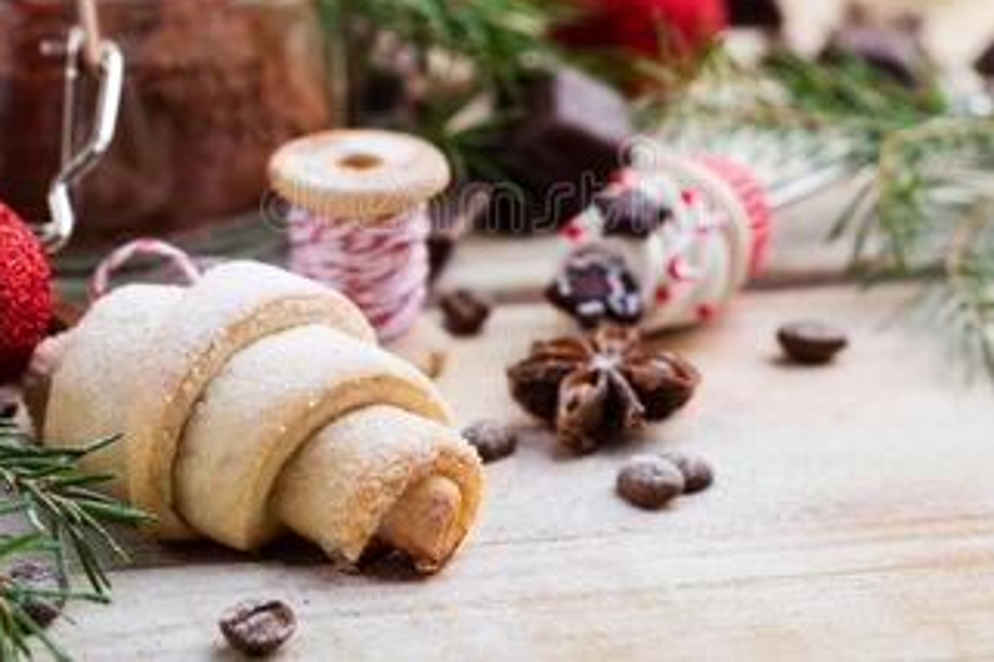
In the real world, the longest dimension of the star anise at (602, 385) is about three centimetres.
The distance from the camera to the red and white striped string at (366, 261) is fifty-six centimetres.
